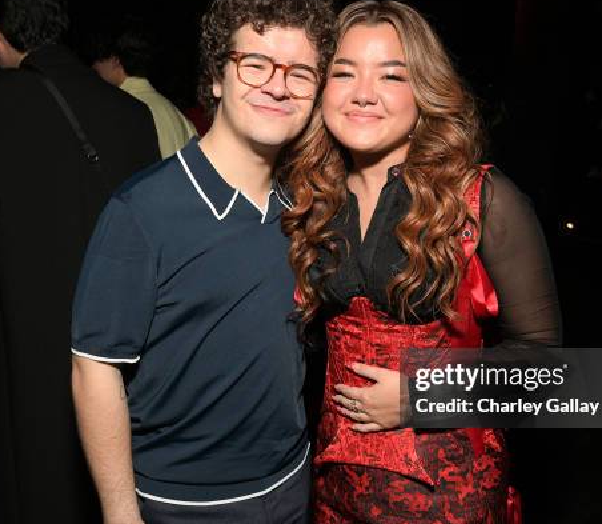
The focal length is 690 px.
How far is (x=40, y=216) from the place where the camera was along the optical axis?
6.56 feet

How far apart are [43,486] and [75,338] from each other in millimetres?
906

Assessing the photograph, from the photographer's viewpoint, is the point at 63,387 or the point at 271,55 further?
the point at 63,387

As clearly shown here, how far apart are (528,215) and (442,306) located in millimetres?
291

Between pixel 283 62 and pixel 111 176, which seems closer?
pixel 283 62

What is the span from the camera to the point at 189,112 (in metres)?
4.70

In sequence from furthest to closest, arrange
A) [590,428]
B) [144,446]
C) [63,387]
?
[590,428]
[63,387]
[144,446]

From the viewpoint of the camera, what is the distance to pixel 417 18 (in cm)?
168

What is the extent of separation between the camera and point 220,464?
4.93 ft

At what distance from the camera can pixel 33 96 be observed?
2015 millimetres

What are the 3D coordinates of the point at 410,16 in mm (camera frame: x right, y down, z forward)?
(267, -594, 1675)

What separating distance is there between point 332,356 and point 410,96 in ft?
2.22

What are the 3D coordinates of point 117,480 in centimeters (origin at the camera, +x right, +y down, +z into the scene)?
(-37, 45, 142)

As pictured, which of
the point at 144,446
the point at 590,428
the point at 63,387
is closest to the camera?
the point at 144,446

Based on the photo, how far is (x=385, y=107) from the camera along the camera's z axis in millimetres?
1659

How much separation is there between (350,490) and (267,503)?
0.79ft

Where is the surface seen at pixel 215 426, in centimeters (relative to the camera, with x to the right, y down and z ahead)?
(-18, 35, 149)

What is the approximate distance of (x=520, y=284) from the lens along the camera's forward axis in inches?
62.9

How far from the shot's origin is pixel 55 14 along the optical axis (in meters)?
2.13

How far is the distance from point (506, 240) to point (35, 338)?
1.34 m

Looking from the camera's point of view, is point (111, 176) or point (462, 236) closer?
point (462, 236)

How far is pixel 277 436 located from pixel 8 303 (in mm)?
939

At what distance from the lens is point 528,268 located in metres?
1.59
